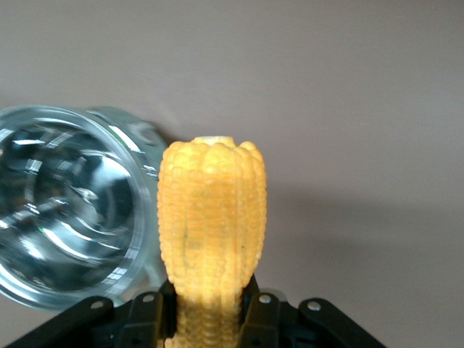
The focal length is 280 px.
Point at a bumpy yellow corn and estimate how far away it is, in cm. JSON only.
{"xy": [212, 186], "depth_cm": 11.6}
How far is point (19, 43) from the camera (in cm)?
43.2
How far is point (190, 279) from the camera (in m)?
0.122
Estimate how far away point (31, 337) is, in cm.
9.3
